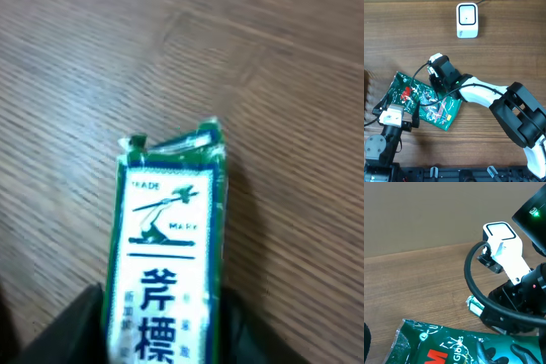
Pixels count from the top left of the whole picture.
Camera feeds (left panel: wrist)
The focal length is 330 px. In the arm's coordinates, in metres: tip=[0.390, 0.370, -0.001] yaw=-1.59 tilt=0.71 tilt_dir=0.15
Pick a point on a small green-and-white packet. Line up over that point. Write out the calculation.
Small green-and-white packet: pixel (166, 257)
Spot straight below the gripper: (159, 301)
Error right in the image ≈ 0.005 m
Error up in the image ≈ 0.011 m
Image right, in the arm's axes = (cos(yaw), sin(yaw)) = (cos(-1.59), sin(-1.59)) = (-0.019, -1.000)
Image up, in the arm's axes = (-sin(yaw), cos(yaw)) = (1.000, -0.019)
Move = error right × image right + error up × image up = 0.005 × (-0.019, -1.000) + 0.011 × (1.000, -0.019) = (0.011, -0.005) m
New position = tip + move = (0.390, 0.370) + (0.011, -0.005) = (0.401, 0.365) m
Distance to move = √(0.011² + (-0.005)²) = 0.012 m
Already lined up (within 0.02 m)? 0.012 < 0.02, so yes
